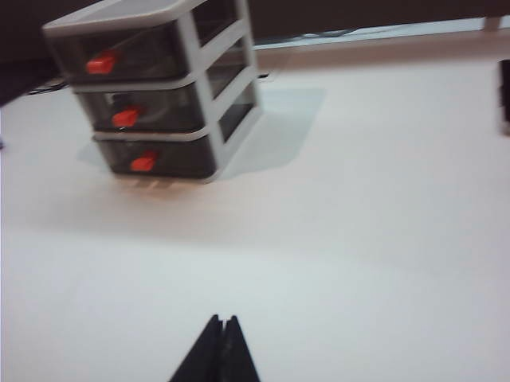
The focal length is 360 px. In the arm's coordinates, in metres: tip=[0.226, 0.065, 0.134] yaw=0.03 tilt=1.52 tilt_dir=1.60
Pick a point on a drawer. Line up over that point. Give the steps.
Drawer: at (160, 95)
Where the gripper would land: below the picture
Gap right in the picture ≈ -0.082 m
Gap up in the picture ≈ 0.241 m
Picture right, in the arm's axes = (cos(yaw), sin(yaw)) = (cos(0.03), sin(0.03)) = (1.000, 0.030)
Picture up, in the arm's axes = (-sin(yaw), cos(yaw)) = (-0.030, 1.000)
Move = gap right × picture right + gap up × picture up = -0.082 × (1.000, 0.030) + 0.241 × (-0.030, 1.000) = (-0.089, 0.239) m
Goal = tip + move = (0.226, 0.065) + (-0.089, 0.239) = (0.137, 0.304) m
Distance to move = √((-0.089)² + 0.239²) = 0.255 m
Lined up before the move (within 0.02 m)? 0.255 ≥ 0.02, so no
